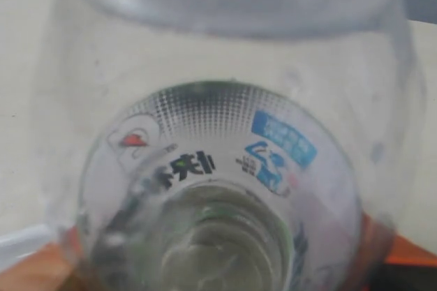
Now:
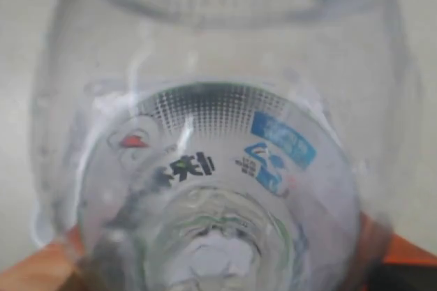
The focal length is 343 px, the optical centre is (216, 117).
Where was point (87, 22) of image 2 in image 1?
out of view
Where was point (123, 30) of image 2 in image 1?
out of view
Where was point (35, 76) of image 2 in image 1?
out of view
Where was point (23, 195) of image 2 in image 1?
out of view
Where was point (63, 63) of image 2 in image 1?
out of view
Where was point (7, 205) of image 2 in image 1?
out of view
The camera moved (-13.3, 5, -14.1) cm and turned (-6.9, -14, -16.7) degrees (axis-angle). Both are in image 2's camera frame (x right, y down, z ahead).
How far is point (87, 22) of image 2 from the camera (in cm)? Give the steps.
Same point in image 1: out of view, so can't triangulate
Depth by eye ≈ 40.7 cm
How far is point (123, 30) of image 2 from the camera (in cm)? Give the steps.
Same point in image 1: out of view, so can't triangulate
Depth by eye ≈ 40.3 cm
